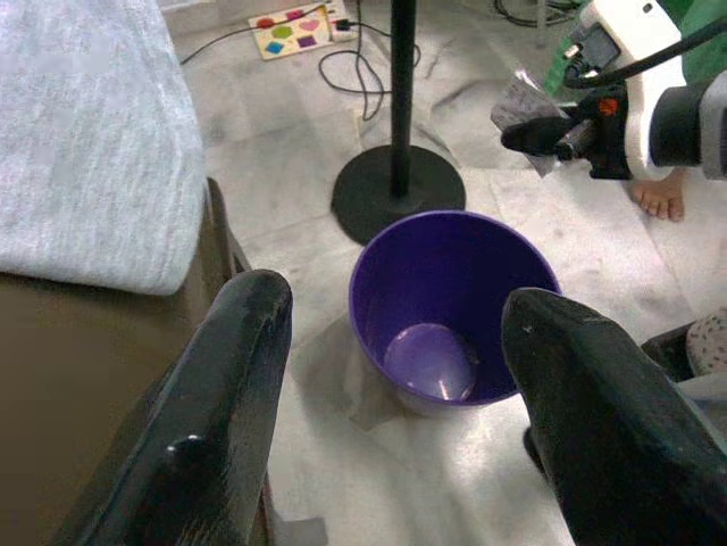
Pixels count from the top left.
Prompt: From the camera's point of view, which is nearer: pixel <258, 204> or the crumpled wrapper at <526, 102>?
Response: crumpled wrapper at <526, 102>

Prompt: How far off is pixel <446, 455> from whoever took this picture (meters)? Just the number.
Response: 0.799

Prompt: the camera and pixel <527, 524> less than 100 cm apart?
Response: yep

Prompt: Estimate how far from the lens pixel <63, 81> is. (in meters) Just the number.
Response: 0.191

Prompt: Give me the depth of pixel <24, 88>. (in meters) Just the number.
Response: 0.177

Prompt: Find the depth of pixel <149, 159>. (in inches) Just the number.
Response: 8.4

